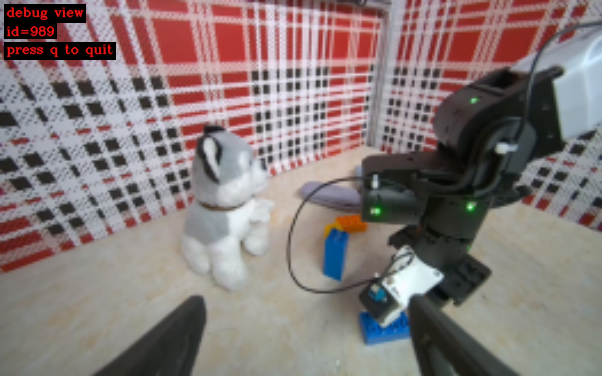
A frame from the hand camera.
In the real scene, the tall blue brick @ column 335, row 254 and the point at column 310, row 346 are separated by 121 mm, point to point.
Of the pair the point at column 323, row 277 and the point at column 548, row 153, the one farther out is the point at column 323, row 277.
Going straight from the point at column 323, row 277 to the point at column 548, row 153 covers 309 mm.
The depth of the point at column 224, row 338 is 290 mm.
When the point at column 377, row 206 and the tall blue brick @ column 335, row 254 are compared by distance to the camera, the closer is the point at column 377, row 206.
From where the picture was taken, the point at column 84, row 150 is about 407 mm away.
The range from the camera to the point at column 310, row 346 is 283 mm.
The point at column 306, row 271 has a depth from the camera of 379 mm.
